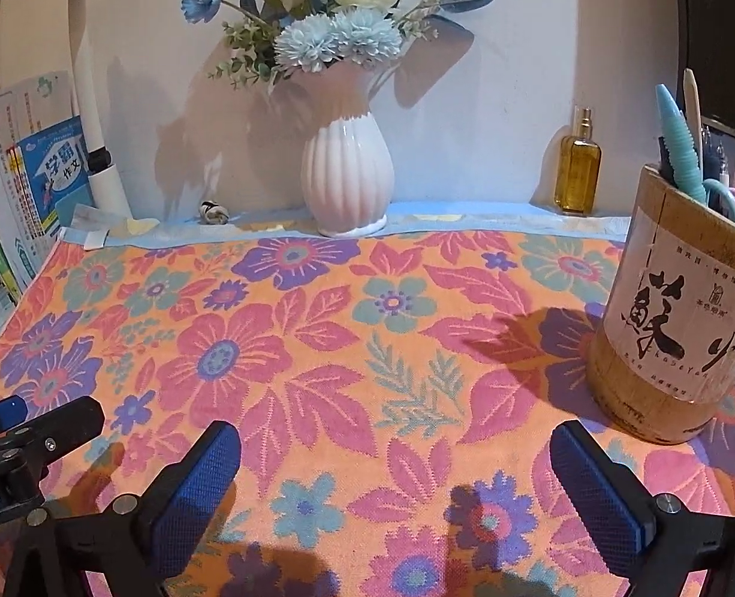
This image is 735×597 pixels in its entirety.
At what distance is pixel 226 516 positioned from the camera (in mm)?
139

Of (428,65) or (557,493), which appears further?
(428,65)

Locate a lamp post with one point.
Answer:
[89, 121]

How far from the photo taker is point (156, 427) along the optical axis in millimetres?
183

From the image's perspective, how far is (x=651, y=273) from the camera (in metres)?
0.12

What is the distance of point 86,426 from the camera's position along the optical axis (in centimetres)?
12.1

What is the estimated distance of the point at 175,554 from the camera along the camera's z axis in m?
0.06

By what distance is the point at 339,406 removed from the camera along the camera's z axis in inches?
7.56

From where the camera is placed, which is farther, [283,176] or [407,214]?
[283,176]

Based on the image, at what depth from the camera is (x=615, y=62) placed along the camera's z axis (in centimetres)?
30.6

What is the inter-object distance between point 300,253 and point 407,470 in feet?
0.75

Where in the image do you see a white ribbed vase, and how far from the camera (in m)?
(347, 181), 0.323 m

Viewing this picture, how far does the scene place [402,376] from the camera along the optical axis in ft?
0.68

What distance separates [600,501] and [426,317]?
0.616ft

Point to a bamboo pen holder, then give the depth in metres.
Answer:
(689, 337), 0.112 metres

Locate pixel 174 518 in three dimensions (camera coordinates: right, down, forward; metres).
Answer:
(-0.043, 0.046, 0.061)

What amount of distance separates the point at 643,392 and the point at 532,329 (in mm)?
95

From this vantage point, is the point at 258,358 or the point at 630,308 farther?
the point at 258,358

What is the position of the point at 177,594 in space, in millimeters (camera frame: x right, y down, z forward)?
(-85, 124, 104)

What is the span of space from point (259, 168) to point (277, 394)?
0.35 meters

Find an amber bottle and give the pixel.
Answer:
(578, 169)
